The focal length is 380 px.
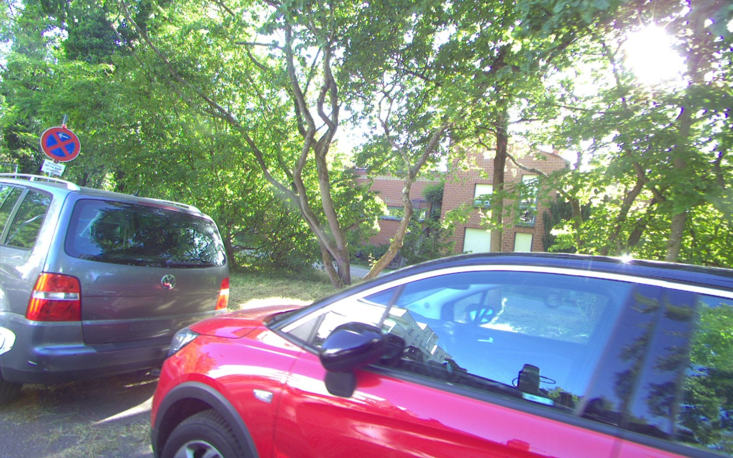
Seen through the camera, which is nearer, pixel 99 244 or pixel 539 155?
pixel 99 244

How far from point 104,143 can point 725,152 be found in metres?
9.27

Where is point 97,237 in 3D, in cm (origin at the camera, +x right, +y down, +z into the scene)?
(-191, -1, 265)

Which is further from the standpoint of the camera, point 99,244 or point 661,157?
point 661,157

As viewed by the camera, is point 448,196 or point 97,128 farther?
point 448,196

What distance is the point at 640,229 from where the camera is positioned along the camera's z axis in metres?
8.33

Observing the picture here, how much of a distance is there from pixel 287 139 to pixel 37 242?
7137 mm

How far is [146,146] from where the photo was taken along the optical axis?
25.2 feet

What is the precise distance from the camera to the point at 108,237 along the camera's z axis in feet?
8.95

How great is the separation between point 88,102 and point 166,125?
5.15 ft

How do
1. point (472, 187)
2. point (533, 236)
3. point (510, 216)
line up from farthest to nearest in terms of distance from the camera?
point (472, 187), point (533, 236), point (510, 216)

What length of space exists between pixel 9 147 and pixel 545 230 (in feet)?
69.2

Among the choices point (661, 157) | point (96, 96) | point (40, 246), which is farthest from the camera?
point (96, 96)

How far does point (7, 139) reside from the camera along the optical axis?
12.9 meters

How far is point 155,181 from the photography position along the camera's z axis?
8.21 m

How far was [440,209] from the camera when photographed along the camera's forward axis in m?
21.8

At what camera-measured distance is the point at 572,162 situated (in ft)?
15.2

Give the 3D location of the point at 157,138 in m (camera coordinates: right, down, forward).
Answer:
(-4.61, -2.13, 8.25)

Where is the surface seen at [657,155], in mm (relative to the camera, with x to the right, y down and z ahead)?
(2963, -827, 3854)

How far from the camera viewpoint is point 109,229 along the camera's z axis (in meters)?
2.78

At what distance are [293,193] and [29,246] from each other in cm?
669

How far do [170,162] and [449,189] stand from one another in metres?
14.7

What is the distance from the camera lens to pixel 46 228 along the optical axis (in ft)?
8.36
